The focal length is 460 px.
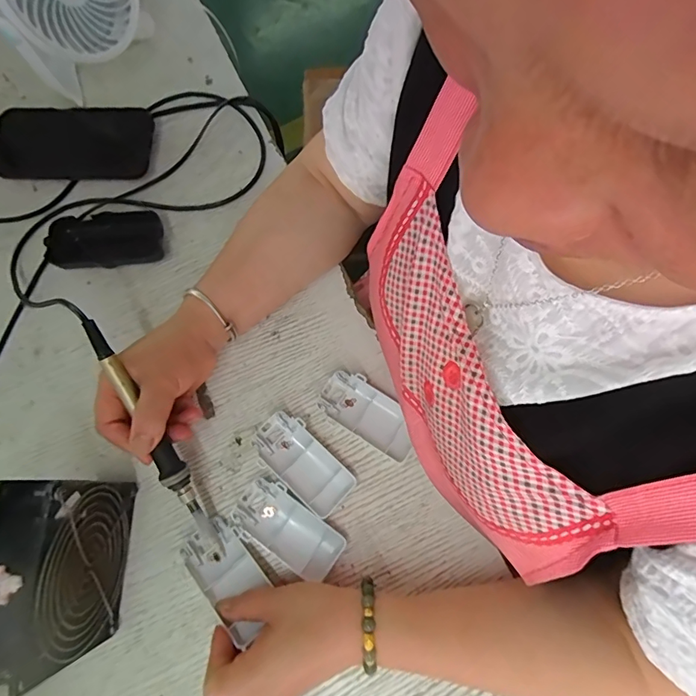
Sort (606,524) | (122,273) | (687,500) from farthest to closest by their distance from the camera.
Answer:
(122,273) > (606,524) > (687,500)

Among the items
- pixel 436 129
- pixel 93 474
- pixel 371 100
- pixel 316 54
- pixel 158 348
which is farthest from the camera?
pixel 316 54

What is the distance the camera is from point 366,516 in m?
0.396

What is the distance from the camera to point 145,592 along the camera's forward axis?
37.8cm

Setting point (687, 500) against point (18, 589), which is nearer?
point (687, 500)

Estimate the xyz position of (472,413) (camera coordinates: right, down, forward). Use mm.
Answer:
(71, 38, 262)

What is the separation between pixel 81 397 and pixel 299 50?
5.020 ft

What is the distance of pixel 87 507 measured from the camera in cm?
32.5

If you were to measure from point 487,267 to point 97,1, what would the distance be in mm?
489

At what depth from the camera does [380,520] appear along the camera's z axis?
39.5 cm

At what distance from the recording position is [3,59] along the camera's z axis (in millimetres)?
513

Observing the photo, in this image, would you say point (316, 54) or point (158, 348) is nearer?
point (158, 348)

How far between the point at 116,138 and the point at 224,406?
14.15 inches

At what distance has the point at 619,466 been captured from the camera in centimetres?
21.1

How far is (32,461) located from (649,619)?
466 mm

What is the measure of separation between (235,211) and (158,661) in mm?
409

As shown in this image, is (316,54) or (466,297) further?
(316,54)

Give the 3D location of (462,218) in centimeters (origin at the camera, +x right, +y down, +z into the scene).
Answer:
(6.4, -7.3, 25.8)

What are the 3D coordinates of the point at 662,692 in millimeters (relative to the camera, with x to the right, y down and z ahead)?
(189, 207, 276)

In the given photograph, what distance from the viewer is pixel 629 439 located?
0.669 feet

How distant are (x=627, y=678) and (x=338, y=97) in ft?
1.453

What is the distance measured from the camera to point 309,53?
1550 mm

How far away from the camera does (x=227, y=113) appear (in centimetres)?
50.0
